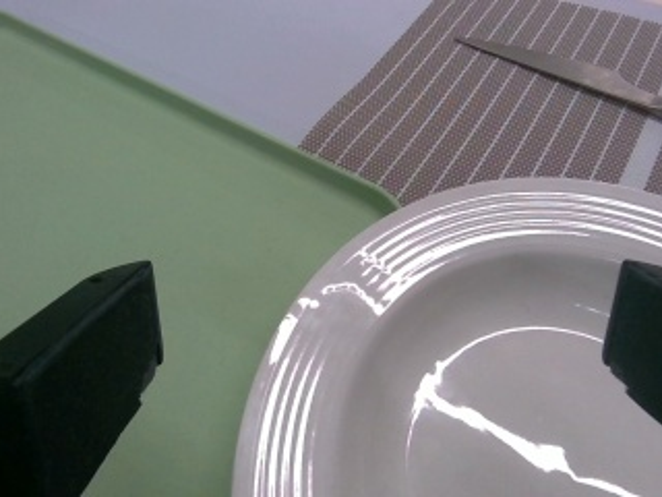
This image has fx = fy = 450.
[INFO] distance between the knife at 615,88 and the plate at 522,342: 17 cm.
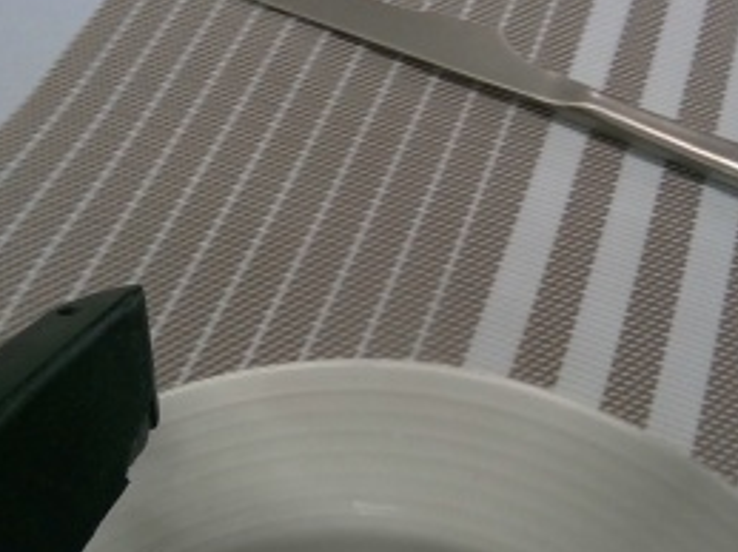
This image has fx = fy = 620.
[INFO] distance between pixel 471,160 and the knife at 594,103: 4 cm.
